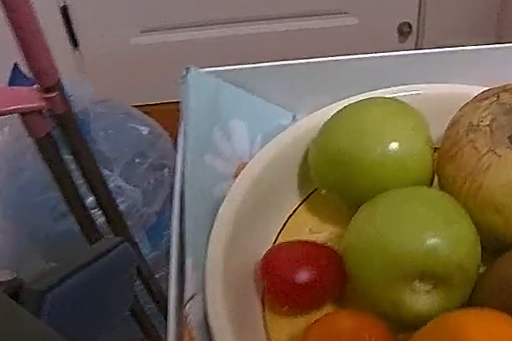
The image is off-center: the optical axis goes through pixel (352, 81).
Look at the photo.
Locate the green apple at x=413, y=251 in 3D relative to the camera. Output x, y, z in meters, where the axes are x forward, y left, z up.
(0.219, -0.026, -0.054)
